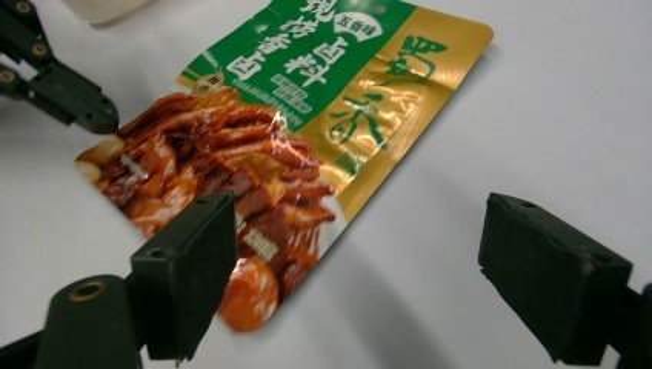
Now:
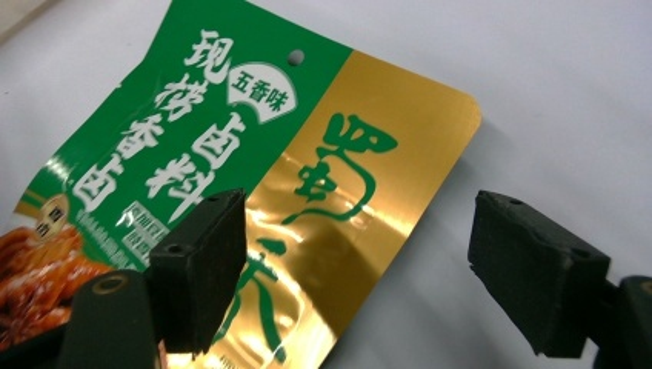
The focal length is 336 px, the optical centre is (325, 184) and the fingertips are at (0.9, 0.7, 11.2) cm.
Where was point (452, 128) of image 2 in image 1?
[478, 39]
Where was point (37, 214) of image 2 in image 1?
[193, 85]
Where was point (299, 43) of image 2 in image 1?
[382, 3]
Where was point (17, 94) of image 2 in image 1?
[163, 31]
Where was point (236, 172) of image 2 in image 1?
[344, 66]
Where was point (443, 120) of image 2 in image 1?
[471, 34]
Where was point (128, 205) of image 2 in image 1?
[273, 75]
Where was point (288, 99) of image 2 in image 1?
[376, 29]
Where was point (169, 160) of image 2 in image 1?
[299, 55]
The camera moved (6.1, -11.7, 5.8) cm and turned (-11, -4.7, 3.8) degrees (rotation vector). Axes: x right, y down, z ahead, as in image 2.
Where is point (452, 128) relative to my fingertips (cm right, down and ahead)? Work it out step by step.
Same point in image 1: (478, 39)
Lens distortion: small
Corrected for the turn = (478, 39) rotated by (11, 4.7, -3.8) degrees = (519, -68)
Disparity in y = -68 − 128 = -196 px
Pixels from centre = -68 − 184 = -252 px
Depth = (focal length × move down − pixels from centre × move ahead) ÷ disparity = (336 × (-11.7) − (-252) × 5.8) ÷ (-196) = (-3931.2 − (-1461.6)) ÷ (-196) = -2469.6 ÷ (-196) = 12.6 cm
Right of the camera = (x − centre x) × depth ÷ focal length = (452 − 325) × 12.6 ÷ 336 = 4.8 cm
Down from the camera = (y − centre y) × depth ÷ focal length = (128 − 184) × 12.6 ÷ 336 = -2.1 cm
From the fingertips = (right, down, depth) − fingertips = (4.8, -2.1, 12.6) − (0.9, 0.7, 11.2) = (3.9, -2.8, 1.4) cm
Between the fingers? no
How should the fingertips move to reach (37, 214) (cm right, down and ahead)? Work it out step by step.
Same point in image 1: (193, 85)
Lens distortion: small
Corrected for the turn = (193, 85) rotated by (11, 4.7, -3.8) degrees = (207, 23)
Disparity in y = 23 − 214 = -191 px
Pixels from centre = 23 − 184 = -161 px
Depth = (focal length × move down − pixels from centre × move ahead) ÷ disparity = (336 × (-11.7) − (-161) × 5.8) ÷ (-191) = (-3931.2 − (-933.8)) ÷ (-191) = -2997.4 ÷ (-191) = 15.7 cm
Right of the camera = (x − centre x) × depth ÷ focal length = (37 − 325) × 15.7 ÷ 336 = -13.5 cm
Down from the camera = (y − centre y) × depth ÷ focal length = (214 − 184) × 15.7 ÷ 336 = 1.4 cm
From the fingertips = (right, down, depth) − fingertips = (-13.5, 1.4, 15.7) − (0.9, 0.7, 11.2) = (-14.4, 0.7, 4.5) cm
Between the fingers? no
